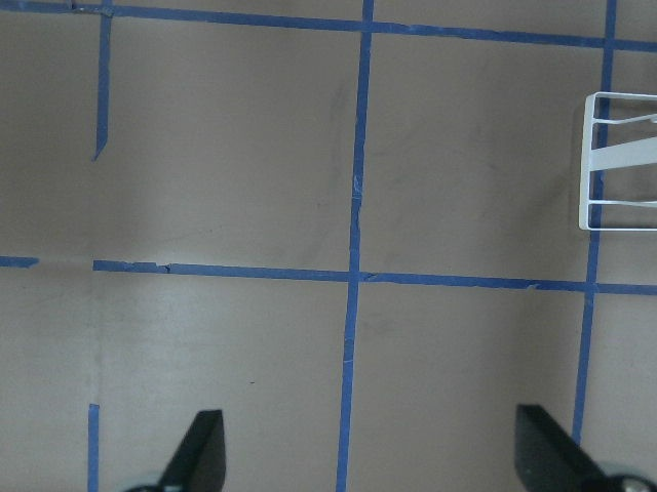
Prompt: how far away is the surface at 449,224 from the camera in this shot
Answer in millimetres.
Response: 466

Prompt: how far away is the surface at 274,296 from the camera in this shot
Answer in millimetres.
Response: 465

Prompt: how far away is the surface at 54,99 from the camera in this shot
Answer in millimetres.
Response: 446

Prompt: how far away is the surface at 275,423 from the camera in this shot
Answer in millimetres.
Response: 473

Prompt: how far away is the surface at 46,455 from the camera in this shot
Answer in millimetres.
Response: 466

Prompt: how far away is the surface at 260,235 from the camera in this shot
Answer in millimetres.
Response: 461

